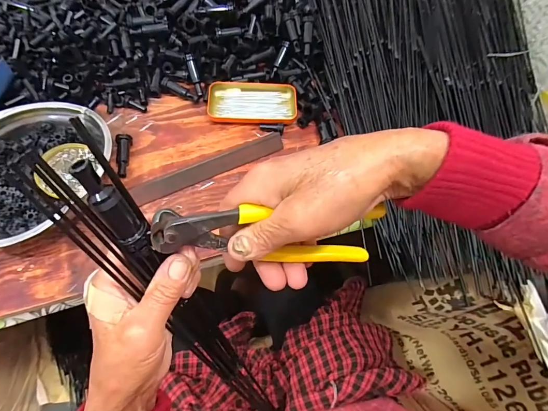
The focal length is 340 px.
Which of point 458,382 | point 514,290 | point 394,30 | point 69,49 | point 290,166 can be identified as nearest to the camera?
point 290,166

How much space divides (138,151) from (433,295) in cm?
57.2

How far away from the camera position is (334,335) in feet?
1.810

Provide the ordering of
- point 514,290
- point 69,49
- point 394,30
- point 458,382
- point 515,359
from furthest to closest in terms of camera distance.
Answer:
point 458,382, point 515,359, point 394,30, point 69,49, point 514,290

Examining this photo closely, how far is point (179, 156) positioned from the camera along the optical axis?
51.5 cm

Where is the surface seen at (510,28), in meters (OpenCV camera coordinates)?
(0.408, -0.307, 0.614)

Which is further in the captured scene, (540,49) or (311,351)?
(540,49)

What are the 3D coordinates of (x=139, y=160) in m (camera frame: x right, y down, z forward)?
(-0.208, -0.069, 0.503)

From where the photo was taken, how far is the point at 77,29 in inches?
20.82

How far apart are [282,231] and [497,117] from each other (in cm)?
51.5

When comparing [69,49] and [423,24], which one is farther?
[423,24]

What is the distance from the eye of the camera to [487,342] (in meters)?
0.709

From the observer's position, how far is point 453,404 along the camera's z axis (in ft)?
2.508

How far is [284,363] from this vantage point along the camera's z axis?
1.756 ft

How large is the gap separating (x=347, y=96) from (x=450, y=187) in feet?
1.300

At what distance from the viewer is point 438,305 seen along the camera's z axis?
2.081 feet

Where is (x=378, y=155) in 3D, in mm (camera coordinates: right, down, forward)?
(58, -28, 193)

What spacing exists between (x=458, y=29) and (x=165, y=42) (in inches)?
20.38

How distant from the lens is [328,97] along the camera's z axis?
1.888 feet

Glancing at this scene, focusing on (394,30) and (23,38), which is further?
(394,30)

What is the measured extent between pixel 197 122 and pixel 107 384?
16.50 inches

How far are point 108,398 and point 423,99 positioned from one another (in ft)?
1.863

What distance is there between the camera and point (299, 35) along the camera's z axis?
592 mm
